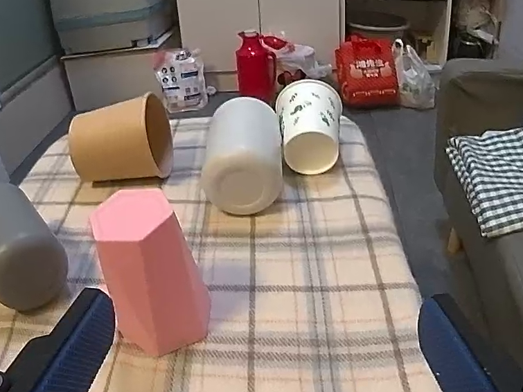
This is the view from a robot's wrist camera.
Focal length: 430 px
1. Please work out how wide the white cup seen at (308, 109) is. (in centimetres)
about 5.7cm
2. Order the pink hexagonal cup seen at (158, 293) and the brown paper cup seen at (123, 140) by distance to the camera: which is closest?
the pink hexagonal cup
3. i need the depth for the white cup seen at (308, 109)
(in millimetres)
about 417mm
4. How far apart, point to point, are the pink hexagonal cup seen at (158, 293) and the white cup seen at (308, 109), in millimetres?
about 247mm
